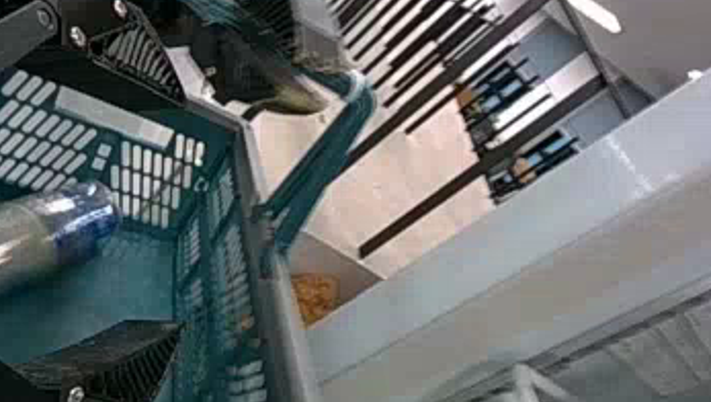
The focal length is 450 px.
Where in the image do you see the basket, and how far from the camera (in inches)? (Use N/A if it's out of view.) (294, 347), 9.2 inches
